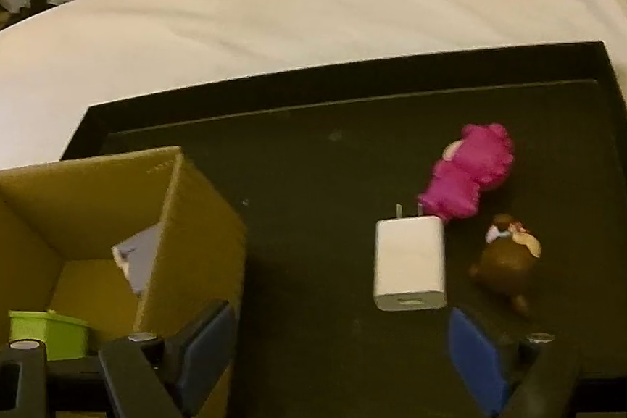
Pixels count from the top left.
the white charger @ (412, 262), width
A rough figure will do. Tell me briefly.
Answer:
I'd estimate 4 cm.
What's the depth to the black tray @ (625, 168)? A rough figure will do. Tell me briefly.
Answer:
That's 29 cm.
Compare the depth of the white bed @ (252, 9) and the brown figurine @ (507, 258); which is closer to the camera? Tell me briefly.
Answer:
I'd say the brown figurine.
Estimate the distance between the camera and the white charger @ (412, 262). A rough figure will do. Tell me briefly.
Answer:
About 28 cm from the camera.
